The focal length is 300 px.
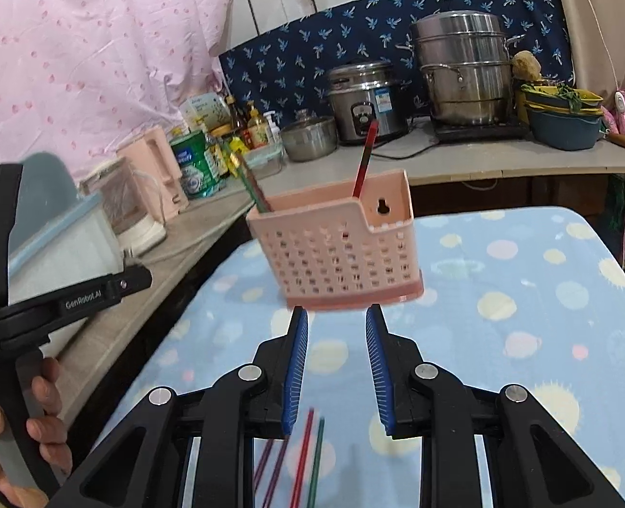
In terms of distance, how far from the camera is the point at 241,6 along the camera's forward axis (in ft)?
3.254

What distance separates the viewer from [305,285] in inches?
14.76

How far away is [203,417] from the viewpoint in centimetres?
6.8

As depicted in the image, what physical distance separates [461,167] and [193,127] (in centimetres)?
98.6

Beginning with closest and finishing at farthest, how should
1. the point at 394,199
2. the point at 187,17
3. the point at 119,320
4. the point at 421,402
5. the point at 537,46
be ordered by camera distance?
the point at 421,402, the point at 394,199, the point at 119,320, the point at 537,46, the point at 187,17

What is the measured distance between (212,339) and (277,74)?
3.634 feet

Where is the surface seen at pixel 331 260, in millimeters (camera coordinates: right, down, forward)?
(22, 8, 341)

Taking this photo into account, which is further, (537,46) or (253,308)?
(537,46)

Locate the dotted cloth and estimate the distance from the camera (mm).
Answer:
(550, 304), 256 mm

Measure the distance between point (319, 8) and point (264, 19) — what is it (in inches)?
10.23

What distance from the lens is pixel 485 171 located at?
1.710 ft

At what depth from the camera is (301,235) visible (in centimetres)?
33.1

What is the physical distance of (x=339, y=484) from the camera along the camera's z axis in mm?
194

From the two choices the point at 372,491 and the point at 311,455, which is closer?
the point at 372,491

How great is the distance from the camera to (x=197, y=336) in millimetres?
415

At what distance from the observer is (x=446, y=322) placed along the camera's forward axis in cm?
30.3

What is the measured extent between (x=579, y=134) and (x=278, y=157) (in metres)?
0.840

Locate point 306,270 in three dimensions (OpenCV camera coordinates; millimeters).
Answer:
(-7, 20, 360)
